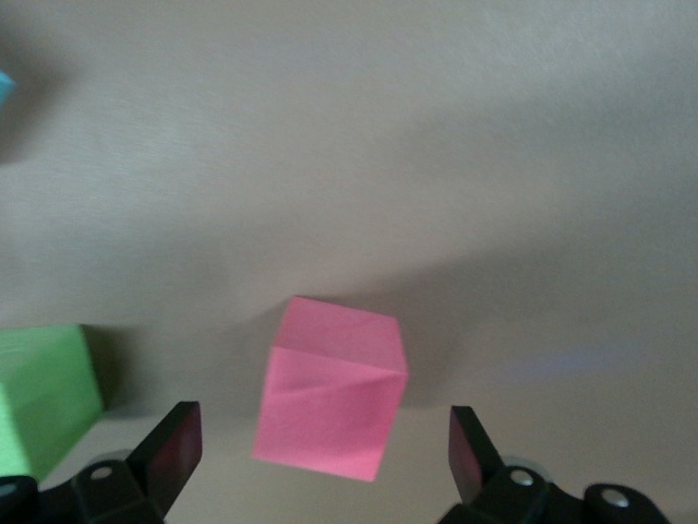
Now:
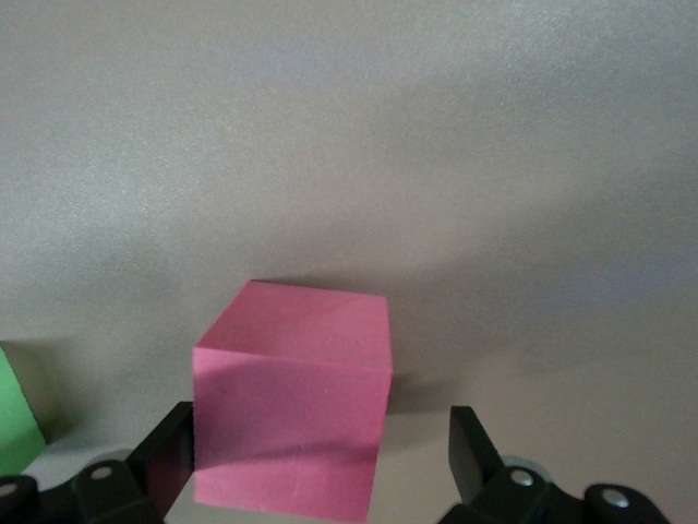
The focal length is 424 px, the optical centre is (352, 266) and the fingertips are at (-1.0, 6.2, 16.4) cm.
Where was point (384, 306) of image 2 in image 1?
[397, 325]
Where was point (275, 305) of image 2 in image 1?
[319, 318]
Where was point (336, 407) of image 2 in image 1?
[366, 397]
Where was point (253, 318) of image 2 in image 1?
[306, 327]
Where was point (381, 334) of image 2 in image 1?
[397, 346]
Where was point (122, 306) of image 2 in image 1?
[183, 298]
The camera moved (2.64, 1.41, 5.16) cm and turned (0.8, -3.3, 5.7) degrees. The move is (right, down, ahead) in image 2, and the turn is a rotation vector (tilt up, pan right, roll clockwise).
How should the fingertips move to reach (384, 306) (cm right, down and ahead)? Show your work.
In image 1: (397, 325)
Lens distortion: small
Without the rotation = (397, 325) rotated by (-0.8, 3.3, -5.7) degrees = (428, 326)
Parallax in x = 428 - 384 = 44 px
Pixels from centre = 428 - 352 = 76 px
Depth = (focal length * move right - pixels from centre * move ahead) / parallax = (424 * 2.64 - 76 * 5.16) / 44 = (1119.36 - 392.16) / 44 = 727.2 / 44 = 16.5 cm
Right of the camera = (x - centre x) * depth / focal length = (384 - 352) * 16.5 / 424 = 1.2 cm
Down from the camera = (y - centre y) * depth / focal length = (306 - 266) * 16.5 / 424 = 1.6 cm
From the fingertips = (right, down, depth) - fingertips = (1.2, 1.6, 16.5) - (-1.0, 6.2, 16.4) = (2.2, -4.6, 0.1) cm
Between the fingers? no
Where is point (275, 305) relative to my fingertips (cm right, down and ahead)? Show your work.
In image 1: (319, 318)
Lens distortion: small
Without the rotation = (319, 318) rotated by (-0.8, 3.3, -5.7) degrees = (349, 326)
Parallax in x = 349 - 275 = 74 px
Pixels from centre = 349 - 352 = -3 px
Depth = (focal length * move right - pixels from centre * move ahead) / parallax = (424 * 2.64 - (-3) * 5.16) / 74 = (1119.36 - (-15.48)) / 74 = 1134.84 / 74 = 15.3 cm
Right of the camera = (x - centre x) * depth / focal length = (275 - 352) * 15.3 / 424 = -2.8 cm
Down from the camera = (y - centre y) * depth / focal length = (305 - 266) * 15.3 / 424 = 1.4 cm
From the fingertips = (right, down, depth) - fingertips = (-2.8, 1.4, 15.3) - (-1.0, 6.2, 16.4) = (-1.8, -4.8, -1.1) cm
Between the fingers? no
